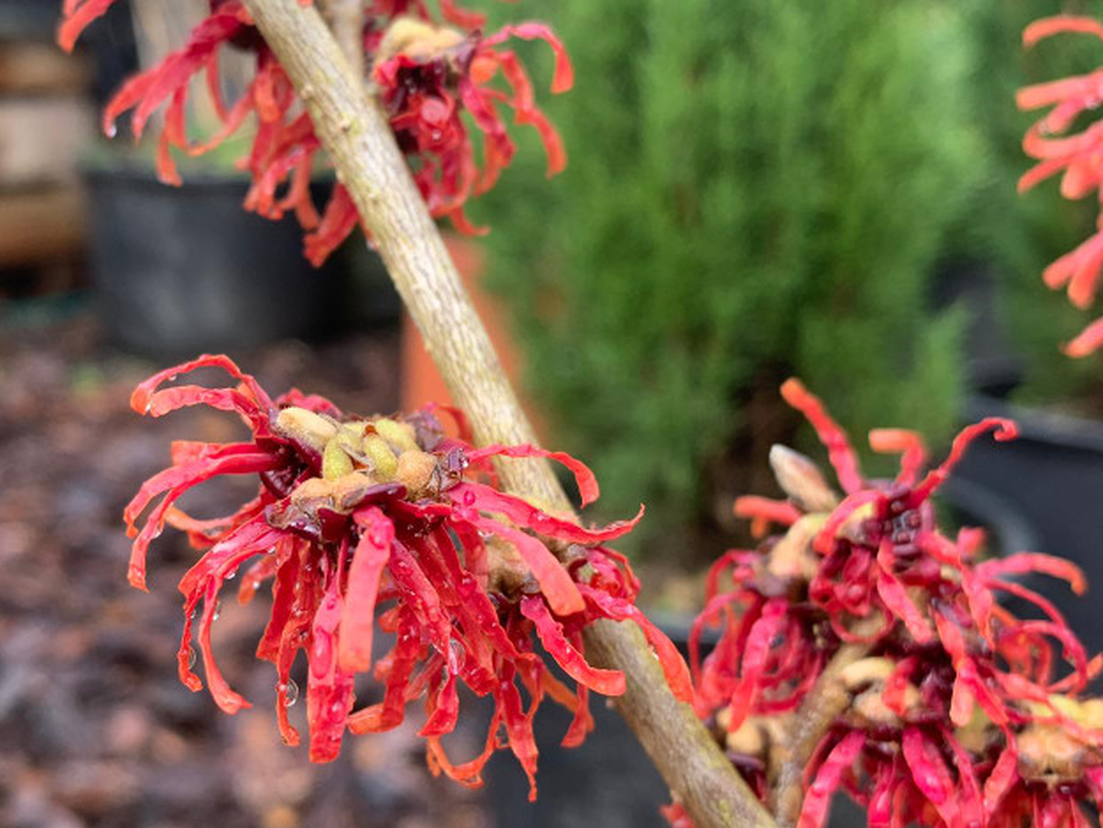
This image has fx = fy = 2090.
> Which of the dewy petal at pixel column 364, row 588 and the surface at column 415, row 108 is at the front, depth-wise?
the dewy petal at pixel column 364, row 588
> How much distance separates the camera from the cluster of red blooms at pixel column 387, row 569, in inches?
8.0 inches
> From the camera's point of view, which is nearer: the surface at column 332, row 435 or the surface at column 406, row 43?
the surface at column 332, row 435
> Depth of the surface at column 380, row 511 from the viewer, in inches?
7.7 inches
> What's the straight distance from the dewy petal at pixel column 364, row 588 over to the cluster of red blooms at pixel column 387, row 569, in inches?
0.6 inches
